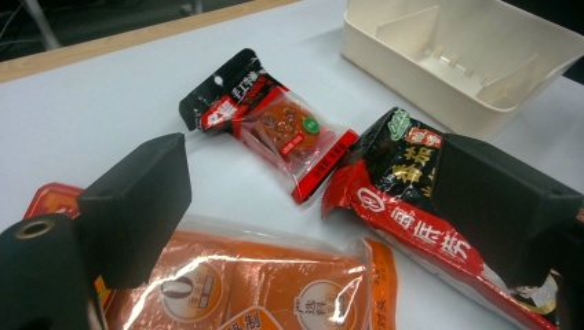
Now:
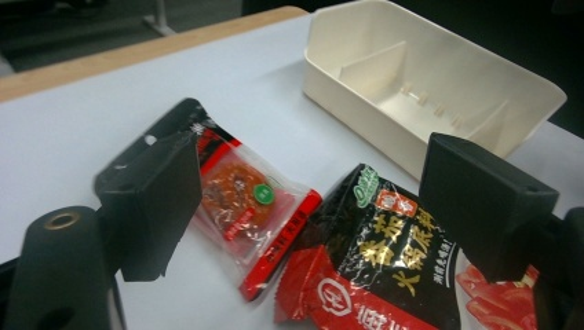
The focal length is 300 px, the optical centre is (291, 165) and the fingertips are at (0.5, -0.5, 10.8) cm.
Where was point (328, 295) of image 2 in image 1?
[366, 199]
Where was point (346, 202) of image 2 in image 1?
[381, 134]
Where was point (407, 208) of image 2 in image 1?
[435, 141]
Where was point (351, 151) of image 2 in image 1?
[385, 102]
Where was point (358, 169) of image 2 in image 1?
[392, 111]
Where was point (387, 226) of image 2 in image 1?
[417, 154]
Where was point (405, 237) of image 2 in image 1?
[432, 162]
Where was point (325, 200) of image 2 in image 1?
[361, 135]
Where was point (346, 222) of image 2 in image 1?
[381, 150]
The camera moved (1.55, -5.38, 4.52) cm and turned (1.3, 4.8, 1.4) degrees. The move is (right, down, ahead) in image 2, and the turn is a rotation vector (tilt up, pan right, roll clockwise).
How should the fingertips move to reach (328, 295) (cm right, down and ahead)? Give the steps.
In image 1: (366, 199)
Lens distortion: small
Corrected for the turn = (366, 199) rotated by (-1.3, -4.8, -1.4) degrees = (341, 204)
Shift in y = 204 - 295 = -91 px
Pixels from centre = 204 - 165 = 39 px
Depth = (focal length * move down - pixels from centre * move ahead) / shift = (300 * (-5.38) - 39 * 4.52) / (-91) = (-1614 - 176.28) / (-91) = -1790.28 / (-91) = 19.7 cm
Right of the camera = (x - centre x) * depth / focal length = (328 - 291) * 19.7 / 300 = 2.4 cm
Down from the camera = (y - centre y) * depth / focal length = (295 - 165) * 19.7 / 300 = 8.5 cm
From the fingertips = (right, down, depth) - fingertips = (2.4, 8.5, 19.7) - (0.5, -0.5, 10.8) = (1.9, 9.0, 8.9) cm
Is that point where the fingertips would close? no
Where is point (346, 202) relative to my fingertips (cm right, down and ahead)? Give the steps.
In image 1: (381, 134)
Lens distortion: small
Corrected for the turn = (381, 134) rotated by (-1.3, -4.8, -1.4) degrees = (353, 140)
Shift in y = 140 - 202 = -62 px
Pixels from centre = 140 - 165 = -25 px
Depth = (focal length * move down - pixels from centre * move ahead) / shift = (300 * (-5.38) - (-25) * 4.52) / (-62) = (-1614 - (-113)) / (-62) = -1501 / (-62) = 24.2 cm
Right of the camera = (x - centre x) * depth / focal length = (346 - 291) * 24.2 / 300 = 4.4 cm
Down from the camera = (y - centre y) * depth / focal length = (202 - 165) * 24.2 / 300 = 3.0 cm
From the fingertips = (right, down, depth) - fingertips = (4.4, 3.0, 24.2) - (0.5, -0.5, 10.8) = (3.9, 3.5, 13.4) cm
Is that point where the fingertips would close? no
